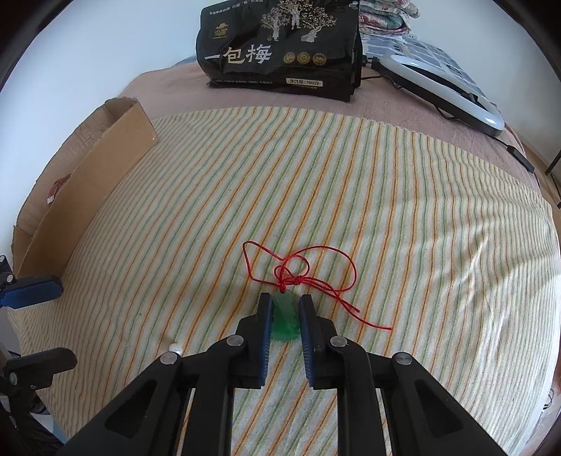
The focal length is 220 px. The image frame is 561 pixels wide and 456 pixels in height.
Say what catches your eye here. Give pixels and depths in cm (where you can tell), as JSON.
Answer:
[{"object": "green pendant", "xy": [284, 324], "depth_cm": 11.5}, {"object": "striped cloth", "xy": [421, 228], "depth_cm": 13.1}, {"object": "red cord", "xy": [301, 269]}]

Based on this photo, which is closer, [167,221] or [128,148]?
[167,221]

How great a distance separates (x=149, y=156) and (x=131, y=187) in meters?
0.046

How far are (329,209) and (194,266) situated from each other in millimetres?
100

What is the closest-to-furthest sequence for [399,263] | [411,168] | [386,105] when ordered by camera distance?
[399,263] < [411,168] < [386,105]

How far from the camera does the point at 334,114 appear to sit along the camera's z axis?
189 mm

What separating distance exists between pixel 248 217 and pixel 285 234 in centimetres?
3.0

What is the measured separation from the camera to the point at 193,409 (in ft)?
0.147

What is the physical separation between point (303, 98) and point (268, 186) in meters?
0.153

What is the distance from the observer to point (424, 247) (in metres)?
0.125

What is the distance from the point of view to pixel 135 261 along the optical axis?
0.144m

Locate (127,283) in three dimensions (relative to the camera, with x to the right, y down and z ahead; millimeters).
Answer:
(-122, 31, 137)

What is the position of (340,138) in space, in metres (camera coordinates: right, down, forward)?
(0.053, -0.096, 0.174)

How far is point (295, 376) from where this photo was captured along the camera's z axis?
0.343ft

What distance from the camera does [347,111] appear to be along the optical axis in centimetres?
20.2

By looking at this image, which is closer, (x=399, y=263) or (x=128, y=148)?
(x=399, y=263)

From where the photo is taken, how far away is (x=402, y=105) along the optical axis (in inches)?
8.12

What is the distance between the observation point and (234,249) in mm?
139
